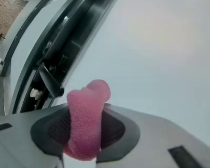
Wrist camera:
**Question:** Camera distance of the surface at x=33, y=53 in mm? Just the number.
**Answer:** 172

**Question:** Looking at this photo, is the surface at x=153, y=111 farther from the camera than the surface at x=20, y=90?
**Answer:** no

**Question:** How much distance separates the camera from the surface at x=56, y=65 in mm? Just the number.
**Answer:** 190

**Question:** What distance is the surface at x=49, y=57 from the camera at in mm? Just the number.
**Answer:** 182

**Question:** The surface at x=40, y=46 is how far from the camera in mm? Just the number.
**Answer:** 170

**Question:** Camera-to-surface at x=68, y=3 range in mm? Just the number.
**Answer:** 165

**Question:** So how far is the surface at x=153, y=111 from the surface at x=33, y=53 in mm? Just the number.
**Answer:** 352

